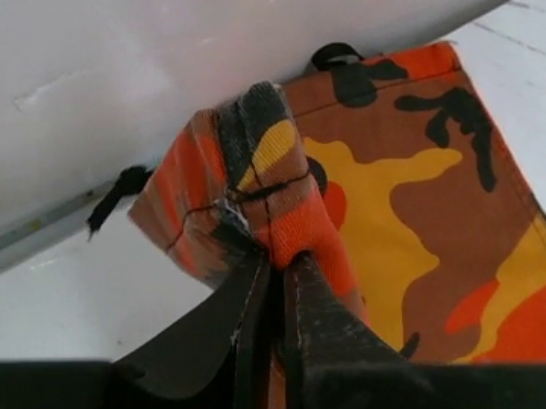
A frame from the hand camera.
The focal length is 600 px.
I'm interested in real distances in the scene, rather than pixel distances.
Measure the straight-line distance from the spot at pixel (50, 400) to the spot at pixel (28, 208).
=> 39.5 centimeters
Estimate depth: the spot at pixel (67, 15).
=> 23.0 centimeters
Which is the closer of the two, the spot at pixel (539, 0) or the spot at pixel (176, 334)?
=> the spot at pixel (176, 334)
